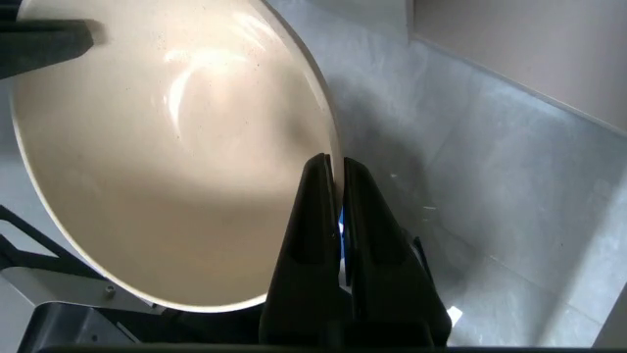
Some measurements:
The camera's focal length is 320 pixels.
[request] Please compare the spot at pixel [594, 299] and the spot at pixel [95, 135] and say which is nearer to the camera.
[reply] the spot at pixel [95, 135]
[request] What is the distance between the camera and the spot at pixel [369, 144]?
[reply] 23.9 inches
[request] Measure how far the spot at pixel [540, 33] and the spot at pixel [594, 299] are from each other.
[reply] 17.0 inches
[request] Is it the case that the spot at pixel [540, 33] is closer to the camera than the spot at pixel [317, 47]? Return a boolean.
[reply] true
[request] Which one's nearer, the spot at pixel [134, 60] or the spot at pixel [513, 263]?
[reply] the spot at pixel [134, 60]
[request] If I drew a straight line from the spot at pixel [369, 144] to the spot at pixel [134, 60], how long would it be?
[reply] 18.9 inches
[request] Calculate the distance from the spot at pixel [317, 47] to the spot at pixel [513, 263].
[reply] 20.8 inches
